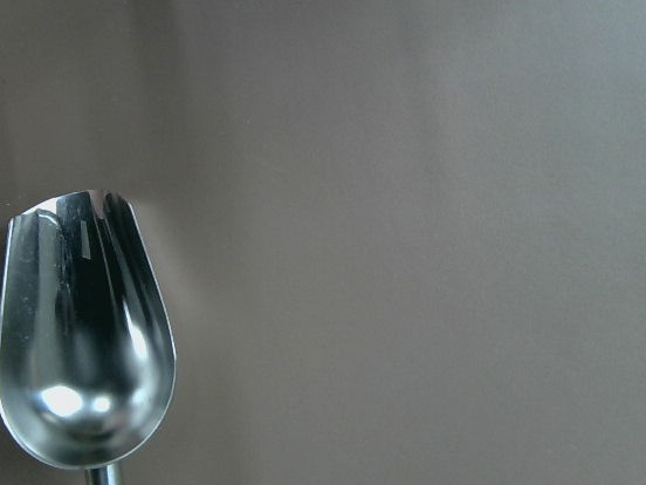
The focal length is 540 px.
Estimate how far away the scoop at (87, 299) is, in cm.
29.0
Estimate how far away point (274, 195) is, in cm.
31.4
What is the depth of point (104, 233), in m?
0.303
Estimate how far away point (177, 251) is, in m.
0.319
